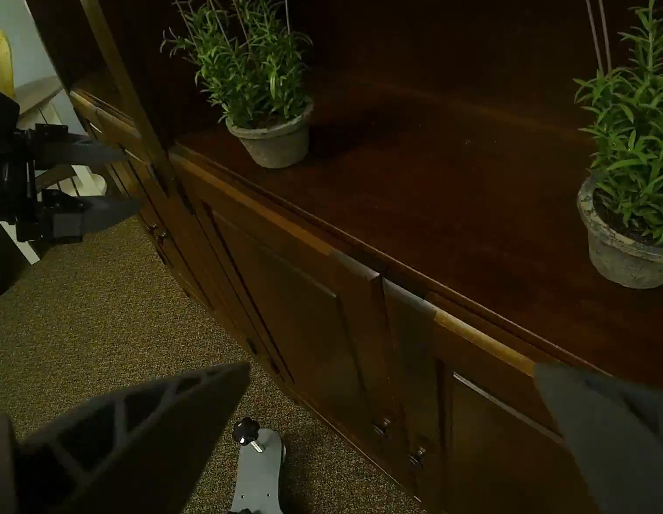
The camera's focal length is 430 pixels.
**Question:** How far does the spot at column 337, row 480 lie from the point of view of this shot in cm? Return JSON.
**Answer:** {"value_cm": 95.9}

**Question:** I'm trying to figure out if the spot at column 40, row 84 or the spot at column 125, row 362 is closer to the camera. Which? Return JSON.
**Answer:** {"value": "spot at column 125, row 362"}

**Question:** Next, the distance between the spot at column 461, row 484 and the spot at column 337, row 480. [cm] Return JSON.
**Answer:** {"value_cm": 50.6}

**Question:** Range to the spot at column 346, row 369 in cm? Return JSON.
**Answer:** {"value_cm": 57.8}

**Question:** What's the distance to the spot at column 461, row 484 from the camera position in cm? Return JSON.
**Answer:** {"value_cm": 52.8}

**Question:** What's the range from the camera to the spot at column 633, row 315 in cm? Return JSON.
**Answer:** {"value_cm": 26.7}

